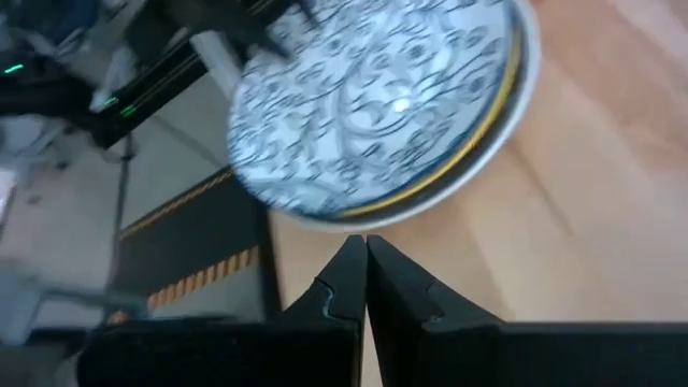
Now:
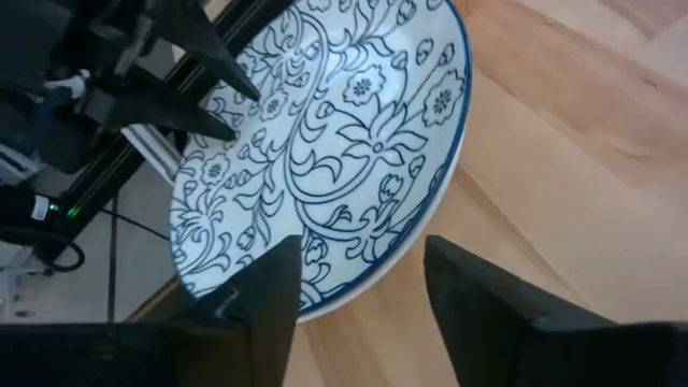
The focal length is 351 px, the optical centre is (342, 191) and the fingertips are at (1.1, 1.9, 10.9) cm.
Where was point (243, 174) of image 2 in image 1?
[298, 97]
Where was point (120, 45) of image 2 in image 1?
out of view
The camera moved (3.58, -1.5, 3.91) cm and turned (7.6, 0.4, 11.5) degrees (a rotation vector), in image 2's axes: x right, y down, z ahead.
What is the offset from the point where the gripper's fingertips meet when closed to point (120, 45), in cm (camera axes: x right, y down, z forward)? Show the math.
In image 1: out of view, so can't triangulate
Depth by eye: about 19.6 cm
Right of the camera = (x - centre x) * depth / focal length = (120 - 342) * 19.6 / 351 = -12.4 cm
Down from the camera = (y - centre y) * depth / focal length = (45 - 191) * 19.6 / 351 = -8.2 cm
From the fingertips = (right, down, depth) - fingertips = (-12.4, -8.2, 19.6) - (1.1, 1.9, 10.9) = (-13.5, -10.1, 8.7) cm
Between the fingers? no
